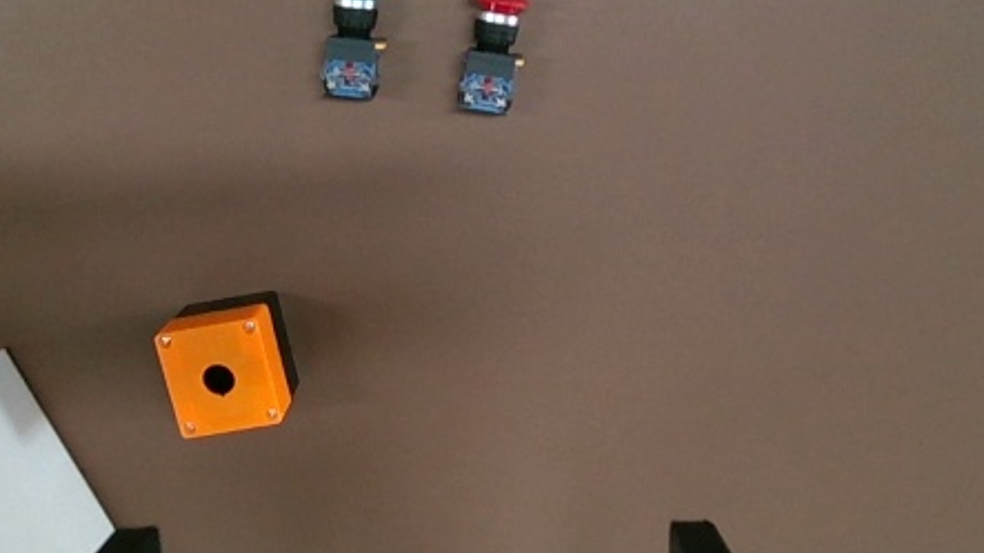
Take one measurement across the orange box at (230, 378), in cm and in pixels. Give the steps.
Actual span: about 9.2 cm
Endpoints: (212, 302), (242, 430)
Span in the image = sqrt((242 - 212)^2 + (430 - 302)^2) = 131 px
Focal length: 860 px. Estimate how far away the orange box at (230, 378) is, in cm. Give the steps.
Distance from the camera = focal length * actual span / span in the image = 860 * 9.2 / 131 = 60.4 cm
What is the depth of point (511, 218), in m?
0.619
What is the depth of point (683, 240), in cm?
62.2
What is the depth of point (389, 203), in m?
0.617
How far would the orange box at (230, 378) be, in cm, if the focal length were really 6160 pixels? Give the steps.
Distance from the camera = focal length * actual span / span in the image = 6160 * 9.2 / 131 = 432.6 cm
